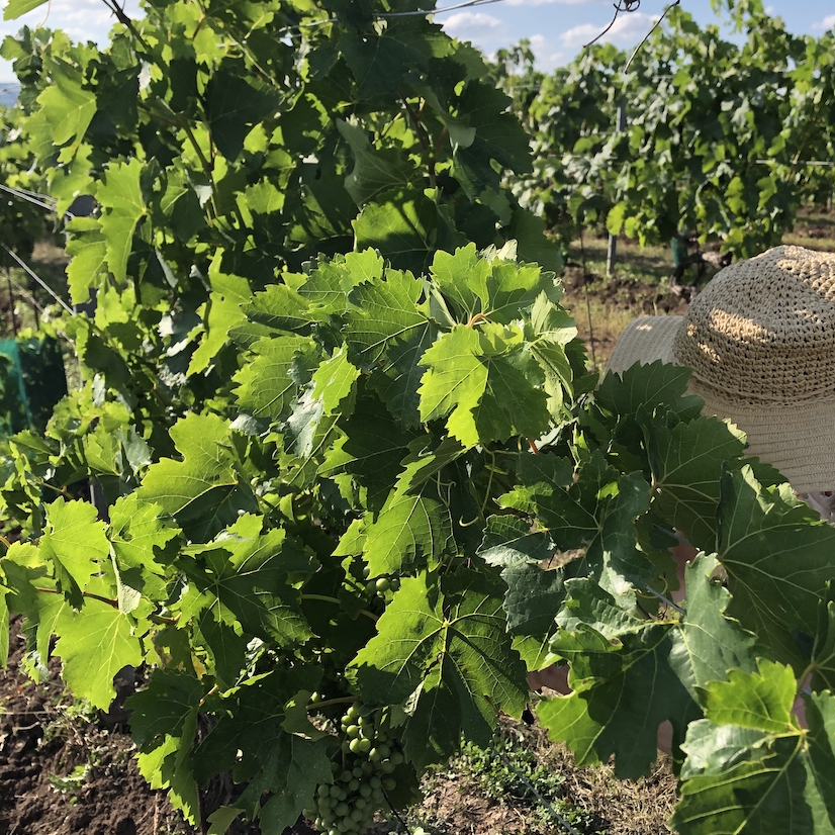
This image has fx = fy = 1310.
Does the grapevine leaf at pixel x=614, y=686 or the straw sun hat at pixel x=808, y=365 sit farther from the camera?
I think the straw sun hat.
How much distance separates the camera from the woven hat crown at pixel x=782, y=328?
Roughly 1.34 metres.
The grapevine leaf at pixel x=614, y=686 to the hat brim at pixel x=832, y=421, how far?
roughly 0.49 metres
Judging by the image, how wide do you think the grapevine leaf at pixel x=614, y=686 is?
0.15 metres, roughly.
